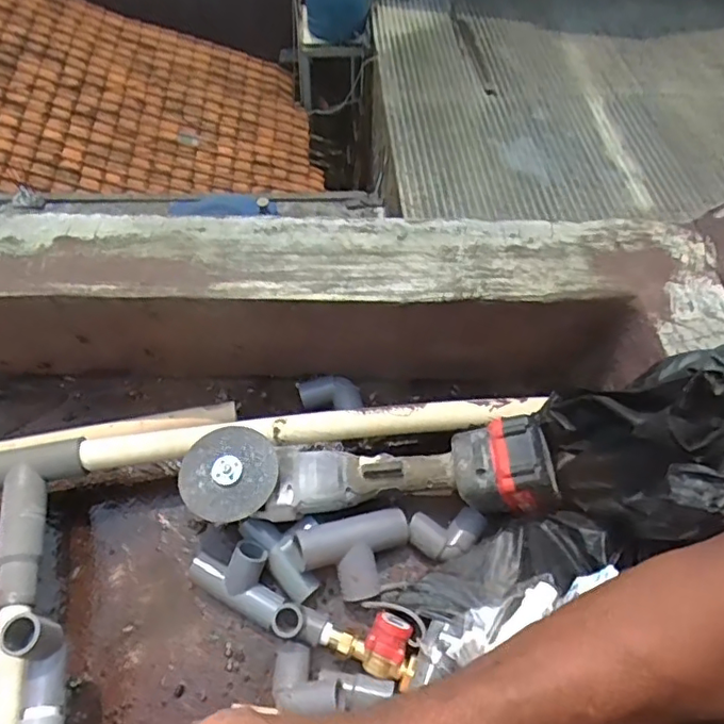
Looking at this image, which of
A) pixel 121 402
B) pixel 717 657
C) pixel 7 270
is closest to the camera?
pixel 717 657

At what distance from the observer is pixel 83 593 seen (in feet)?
2.088

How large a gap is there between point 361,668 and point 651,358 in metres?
0.415

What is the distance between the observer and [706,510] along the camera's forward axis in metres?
0.443

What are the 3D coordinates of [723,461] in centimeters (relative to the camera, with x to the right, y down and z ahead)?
(29.6, 8.2, 49.8)

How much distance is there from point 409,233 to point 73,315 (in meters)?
0.360

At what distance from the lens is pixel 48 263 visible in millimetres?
615

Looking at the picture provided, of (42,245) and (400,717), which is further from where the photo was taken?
(42,245)

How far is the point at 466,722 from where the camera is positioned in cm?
29.5

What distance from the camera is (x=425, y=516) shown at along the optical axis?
25.65 inches

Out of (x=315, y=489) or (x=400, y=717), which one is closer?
(x=400, y=717)

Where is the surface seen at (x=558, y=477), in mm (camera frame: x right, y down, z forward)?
(209, 123, 648)

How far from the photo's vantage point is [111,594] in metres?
0.637

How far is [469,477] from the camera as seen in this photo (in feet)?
1.997

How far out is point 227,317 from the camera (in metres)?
0.642

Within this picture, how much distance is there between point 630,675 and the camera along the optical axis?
0.299 meters

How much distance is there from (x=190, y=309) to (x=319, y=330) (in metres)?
0.138

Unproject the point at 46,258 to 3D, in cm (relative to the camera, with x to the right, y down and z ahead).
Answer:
(-32.1, -10.5, 61.8)

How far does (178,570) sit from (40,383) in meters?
0.297

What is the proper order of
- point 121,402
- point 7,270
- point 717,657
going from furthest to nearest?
point 121,402
point 7,270
point 717,657

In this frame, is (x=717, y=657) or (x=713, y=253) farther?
(x=713, y=253)

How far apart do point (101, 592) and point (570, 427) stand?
20.52 inches

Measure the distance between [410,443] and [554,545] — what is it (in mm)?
196
